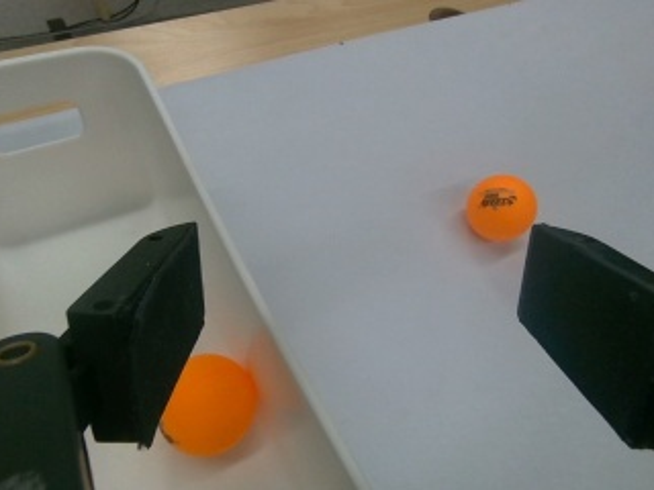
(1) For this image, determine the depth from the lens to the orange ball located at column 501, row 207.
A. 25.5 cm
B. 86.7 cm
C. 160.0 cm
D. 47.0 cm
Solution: A
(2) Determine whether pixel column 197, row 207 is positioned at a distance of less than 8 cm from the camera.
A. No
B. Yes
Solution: A
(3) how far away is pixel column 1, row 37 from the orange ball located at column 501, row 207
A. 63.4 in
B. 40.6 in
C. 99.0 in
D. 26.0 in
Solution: A
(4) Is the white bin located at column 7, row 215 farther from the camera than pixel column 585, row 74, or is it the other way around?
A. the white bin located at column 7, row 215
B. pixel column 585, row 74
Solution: B
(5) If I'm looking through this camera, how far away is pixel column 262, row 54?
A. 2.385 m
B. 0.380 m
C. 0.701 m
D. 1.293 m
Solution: B
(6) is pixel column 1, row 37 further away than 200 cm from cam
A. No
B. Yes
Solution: A
